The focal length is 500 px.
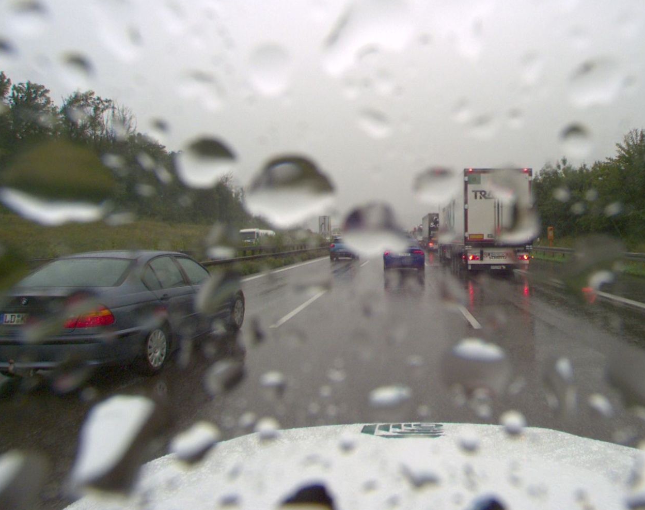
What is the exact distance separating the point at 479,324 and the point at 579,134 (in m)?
12.2

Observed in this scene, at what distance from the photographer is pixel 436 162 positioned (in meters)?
18.4

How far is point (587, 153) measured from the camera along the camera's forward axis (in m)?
16.5

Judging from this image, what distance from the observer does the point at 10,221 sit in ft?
173

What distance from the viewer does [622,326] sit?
24.9 feet

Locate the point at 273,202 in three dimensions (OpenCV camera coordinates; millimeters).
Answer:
(-4629, -5456, 53623)

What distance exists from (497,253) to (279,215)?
3737 cm

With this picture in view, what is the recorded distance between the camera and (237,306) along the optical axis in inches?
342

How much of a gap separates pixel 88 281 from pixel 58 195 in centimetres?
8788

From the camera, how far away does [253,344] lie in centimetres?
750

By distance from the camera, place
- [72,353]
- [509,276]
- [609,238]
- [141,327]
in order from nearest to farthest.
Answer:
[72,353], [141,327], [609,238], [509,276]

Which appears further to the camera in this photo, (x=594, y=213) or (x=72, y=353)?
(x=594, y=213)

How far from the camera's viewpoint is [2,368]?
509 cm

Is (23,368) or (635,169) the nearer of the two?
(23,368)

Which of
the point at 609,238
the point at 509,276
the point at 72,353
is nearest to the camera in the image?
the point at 72,353

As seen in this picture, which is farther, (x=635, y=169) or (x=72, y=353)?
(x=635, y=169)

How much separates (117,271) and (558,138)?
16.5m

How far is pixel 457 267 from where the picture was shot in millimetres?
18499

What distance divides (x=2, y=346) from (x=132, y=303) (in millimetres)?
1091

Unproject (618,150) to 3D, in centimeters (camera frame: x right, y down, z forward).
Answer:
(1906, -661, 2935)

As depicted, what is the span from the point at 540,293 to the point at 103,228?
5978cm

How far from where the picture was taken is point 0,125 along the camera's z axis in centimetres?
7830

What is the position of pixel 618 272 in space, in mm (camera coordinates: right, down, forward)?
(11967, 713, 18634)
